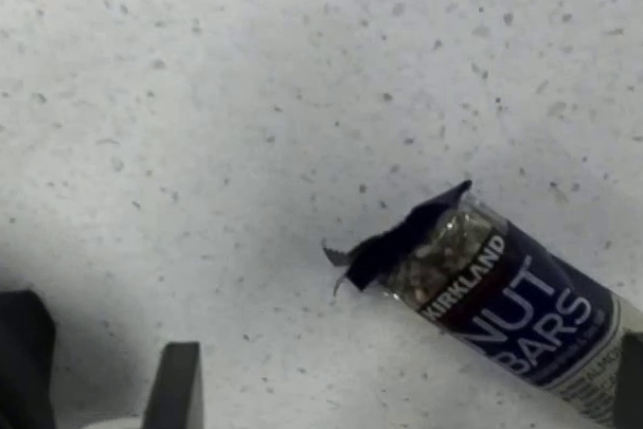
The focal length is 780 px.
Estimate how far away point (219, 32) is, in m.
0.20
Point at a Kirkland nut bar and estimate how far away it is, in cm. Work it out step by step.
Pixel: (467, 270)
Opposite edges: (465, 341), (529, 237)
Size in pixels = sqrt((529 - 465)^2 + (341 - 237)^2) = 122 px
Real size ≈ 3.3 cm
Distance from the camera = focal length * real size / size in pixels = 780 * 3.3 / 122 = 21.1 cm
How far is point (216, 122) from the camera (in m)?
0.21
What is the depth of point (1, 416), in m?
0.18
